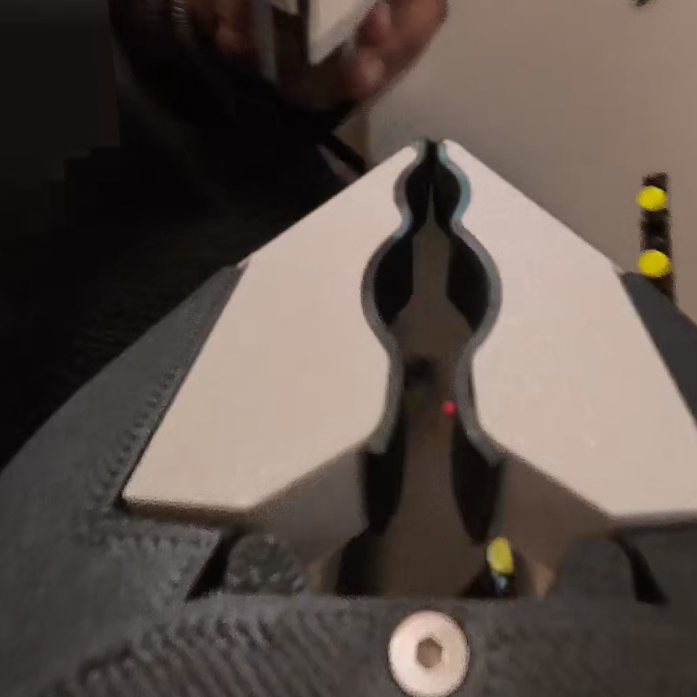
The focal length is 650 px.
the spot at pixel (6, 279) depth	226 millimeters.
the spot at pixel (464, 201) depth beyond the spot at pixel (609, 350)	29 millimeters.
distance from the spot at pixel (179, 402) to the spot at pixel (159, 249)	210 millimeters.
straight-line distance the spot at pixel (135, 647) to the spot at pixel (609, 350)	57 millimeters.
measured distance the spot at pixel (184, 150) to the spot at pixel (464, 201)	237 millimeters.
